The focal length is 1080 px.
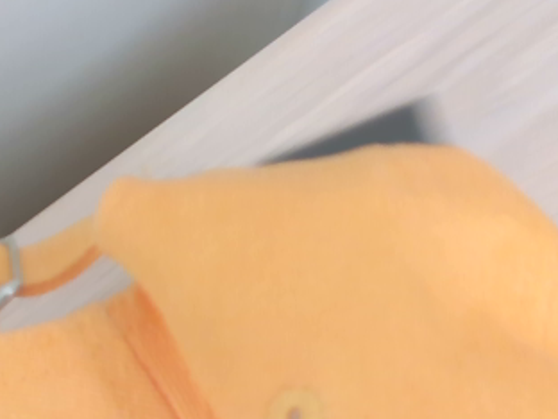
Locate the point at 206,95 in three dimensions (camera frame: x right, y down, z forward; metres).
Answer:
(-0.026, -0.040, 0.383)

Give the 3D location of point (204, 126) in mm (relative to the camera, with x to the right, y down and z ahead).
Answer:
(-26, -29, 381)

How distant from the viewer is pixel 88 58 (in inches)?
19.52

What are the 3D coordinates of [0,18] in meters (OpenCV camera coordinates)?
(-0.105, -0.072, 0.406)

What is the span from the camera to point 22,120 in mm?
507

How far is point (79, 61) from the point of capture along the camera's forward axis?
0.492 metres

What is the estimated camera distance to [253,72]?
1.264 ft

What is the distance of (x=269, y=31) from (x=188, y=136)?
278 millimetres

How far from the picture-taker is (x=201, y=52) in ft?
1.956

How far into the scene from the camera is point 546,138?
396mm

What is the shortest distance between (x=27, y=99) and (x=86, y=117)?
73 millimetres

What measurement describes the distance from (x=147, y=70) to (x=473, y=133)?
22.4 cm

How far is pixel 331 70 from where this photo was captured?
0.388 metres

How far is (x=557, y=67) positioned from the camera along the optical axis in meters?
0.397

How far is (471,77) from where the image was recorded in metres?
0.393
